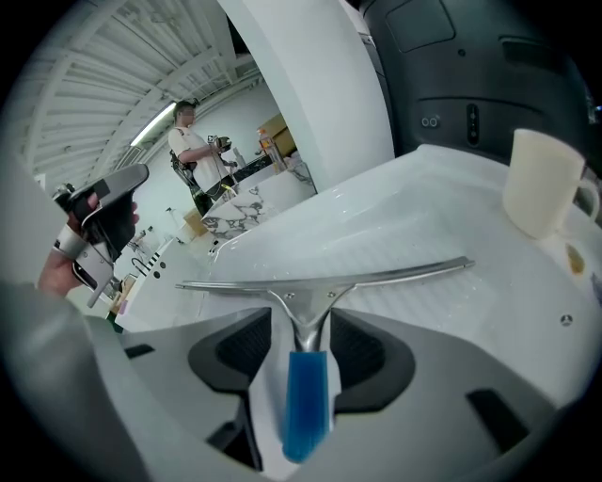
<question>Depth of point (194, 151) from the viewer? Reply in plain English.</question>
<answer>0.950 m from the camera.</answer>
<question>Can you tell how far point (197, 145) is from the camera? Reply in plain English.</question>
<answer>About 0.994 m.</answer>
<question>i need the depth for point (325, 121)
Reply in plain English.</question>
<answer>About 0.268 m from the camera.</answer>
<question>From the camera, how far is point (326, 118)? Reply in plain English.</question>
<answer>Depth: 0.264 m.</answer>
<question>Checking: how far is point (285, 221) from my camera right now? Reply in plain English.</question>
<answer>Point (285, 221) sits about 0.224 m away.</answer>
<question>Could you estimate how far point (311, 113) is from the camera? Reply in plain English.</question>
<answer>0.252 m from the camera.</answer>
